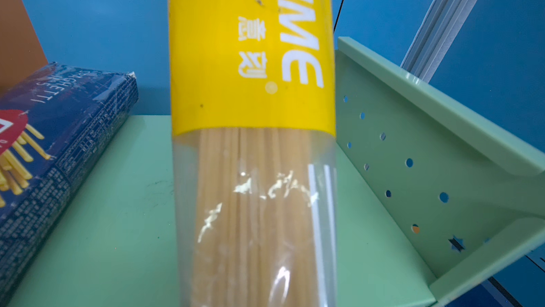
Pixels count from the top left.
Which direction, right or left, is a sideways-moving arm going if it passes over the dark blue Barilla pack at (25,179) before the yellow pack at (251,55)?
Right.
After turning the printed photo 180 degrees, which side of the dark blue Barilla pack at (25,179) is the yellow pack at (251,55) on, left or right?
Left.
Suppose a person claims the yellow pack at (251,55) is closer to the lens than the dark blue Barilla pack at (25,179). Is that person wrong or right?
Right.
After a quarter turn clockwise of the image, which of the yellow pack at (251,55) or the dark blue Barilla pack at (25,179) lies closer to the right edge?
The yellow pack.
